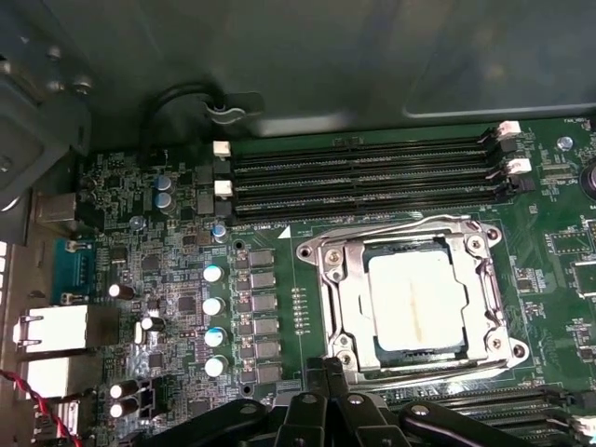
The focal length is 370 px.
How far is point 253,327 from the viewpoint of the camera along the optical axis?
0.550 feet

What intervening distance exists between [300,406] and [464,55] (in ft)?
0.484

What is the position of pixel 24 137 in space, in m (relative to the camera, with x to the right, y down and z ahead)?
(-0.091, -0.030, 0.120)

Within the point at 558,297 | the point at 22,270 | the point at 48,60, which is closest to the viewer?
the point at 48,60

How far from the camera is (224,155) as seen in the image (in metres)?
0.174

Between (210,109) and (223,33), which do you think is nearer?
(223,33)

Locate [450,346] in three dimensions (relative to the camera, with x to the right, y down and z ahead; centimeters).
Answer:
(6.8, 5.4, 16.5)

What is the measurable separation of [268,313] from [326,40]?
11.8 cm

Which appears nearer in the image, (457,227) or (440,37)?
(440,37)

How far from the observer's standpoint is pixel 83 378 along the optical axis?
14.9 centimetres

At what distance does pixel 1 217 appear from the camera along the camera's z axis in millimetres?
138

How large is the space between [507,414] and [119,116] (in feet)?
0.716

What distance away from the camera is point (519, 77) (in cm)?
16.8

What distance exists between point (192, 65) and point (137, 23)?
26mm

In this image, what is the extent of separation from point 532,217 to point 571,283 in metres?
0.037

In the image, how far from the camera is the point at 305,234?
18.2cm

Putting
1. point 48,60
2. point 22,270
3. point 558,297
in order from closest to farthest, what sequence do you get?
1. point 48,60
2. point 22,270
3. point 558,297

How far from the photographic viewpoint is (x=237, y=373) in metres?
0.165

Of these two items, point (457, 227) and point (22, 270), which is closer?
point (22, 270)

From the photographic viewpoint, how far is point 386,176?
190mm

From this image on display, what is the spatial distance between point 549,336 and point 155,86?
0.689 feet

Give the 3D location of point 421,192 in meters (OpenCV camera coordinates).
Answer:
(0.063, -0.018, 0.188)

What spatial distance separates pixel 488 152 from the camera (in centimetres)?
18.7
